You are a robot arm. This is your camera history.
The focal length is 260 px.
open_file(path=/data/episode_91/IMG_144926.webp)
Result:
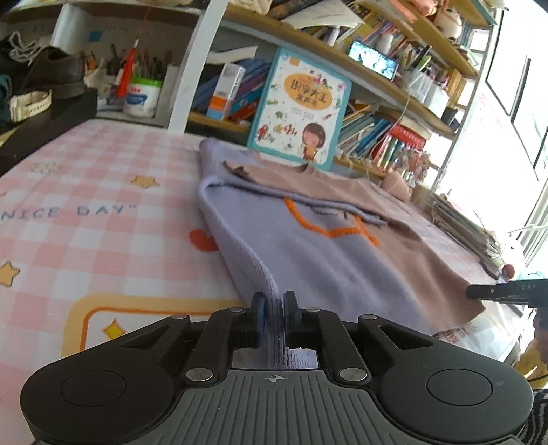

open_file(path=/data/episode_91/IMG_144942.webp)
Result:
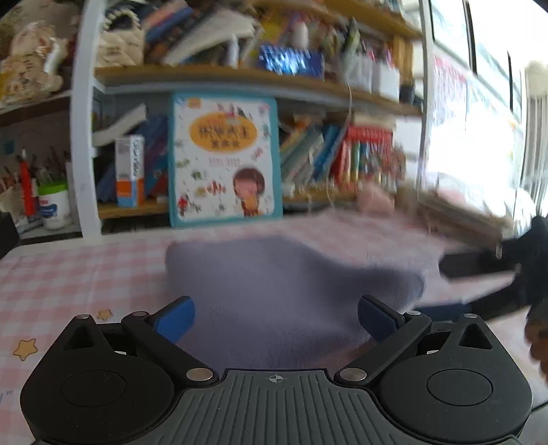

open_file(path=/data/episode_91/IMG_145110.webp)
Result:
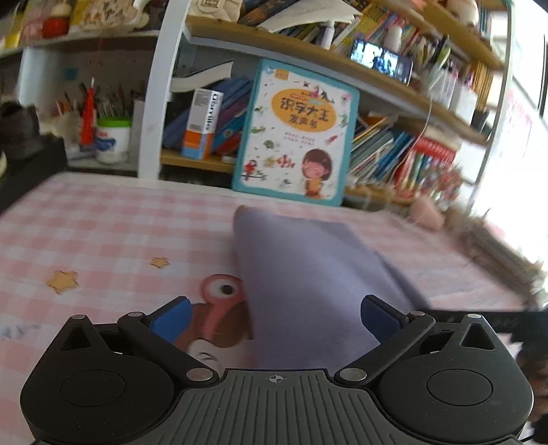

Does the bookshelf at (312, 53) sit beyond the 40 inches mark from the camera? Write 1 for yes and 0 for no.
0

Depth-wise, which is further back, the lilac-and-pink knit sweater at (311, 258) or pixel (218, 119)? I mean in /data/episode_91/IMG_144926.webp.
pixel (218, 119)

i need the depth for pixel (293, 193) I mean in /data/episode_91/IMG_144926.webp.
roughly 14.5 inches

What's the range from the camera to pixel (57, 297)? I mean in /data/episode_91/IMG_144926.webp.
roughly 4.5 inches

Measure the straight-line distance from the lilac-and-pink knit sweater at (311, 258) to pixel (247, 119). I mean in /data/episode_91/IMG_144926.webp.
roughly 19.7 inches

